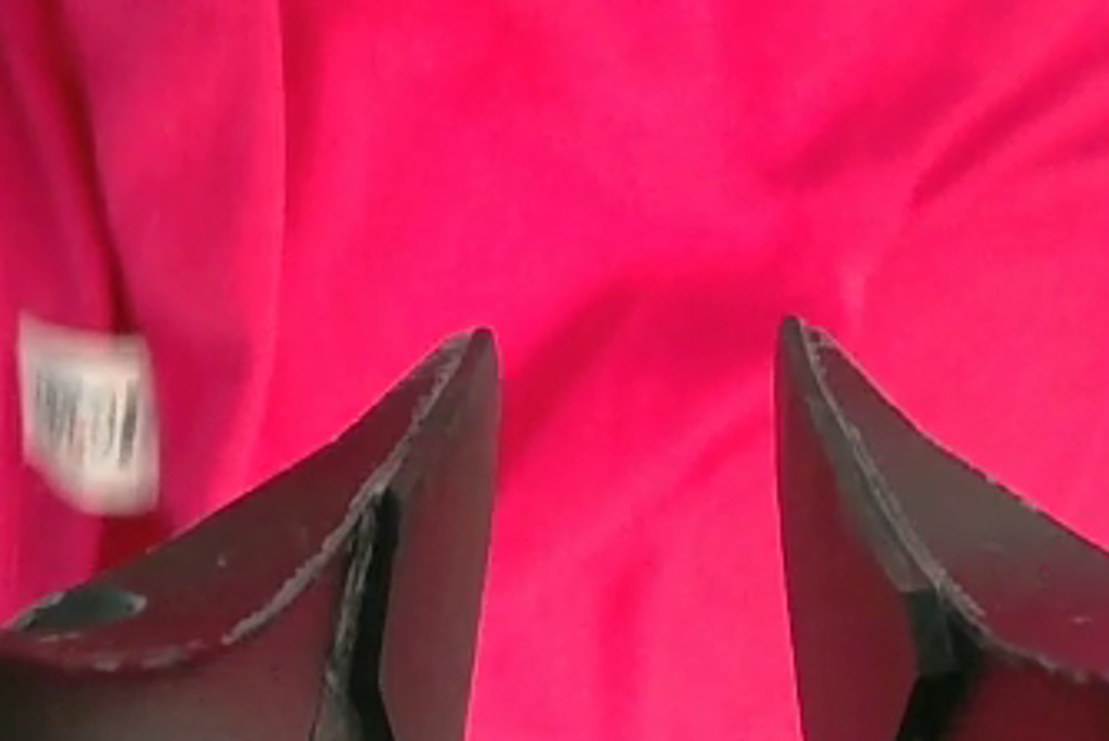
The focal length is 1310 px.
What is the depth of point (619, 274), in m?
0.27
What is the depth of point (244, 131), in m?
0.19
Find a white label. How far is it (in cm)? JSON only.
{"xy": [87, 426], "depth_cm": 20.7}
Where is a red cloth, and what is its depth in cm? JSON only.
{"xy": [267, 34], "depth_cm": 18.7}
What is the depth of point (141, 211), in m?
0.19
